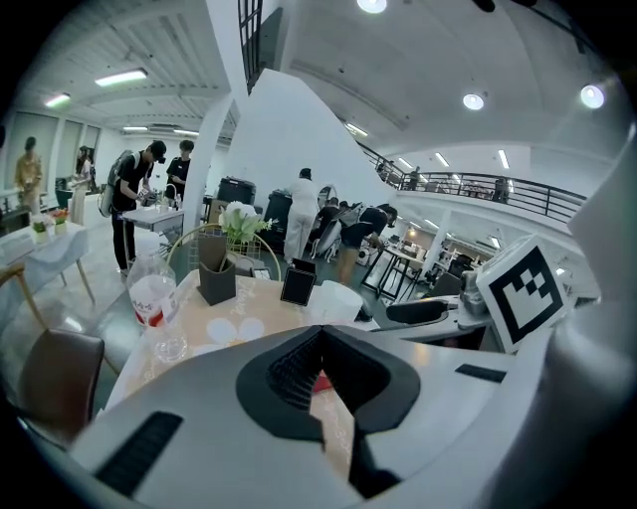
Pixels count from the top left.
How far apart, point to point, are pixel (194,171) and pixel (266,201)? I need it in metres. A rough figure will do. Answer in JSON.
Answer:
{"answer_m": 1.3}
In this picture, how far from the camera is pixel (426,233)? I need it in metres. A rough figure will do. Answer in JSON.
Answer:
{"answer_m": 4.3}
camera to pixel (332,337) distance pls
I need it in metres. A rough figure will do. Answer in JSON.
Answer:
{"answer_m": 0.1}
how far apart pixel (454,279) and pixel (312,338)
I need it in metres. A rough figure will do. Answer in JSON.
Answer:
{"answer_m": 1.8}
Can you tell how far pixel (258,263) is from the camera? I need it in metres. A rough figure will do. Answer in JSON.
Answer:
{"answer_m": 0.8}
Please determine how far apart pixel (426,233) and pixel (332,337) are. I need it in metres. A rough figure will do. Answer in JSON.
Answer:
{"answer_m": 5.6}
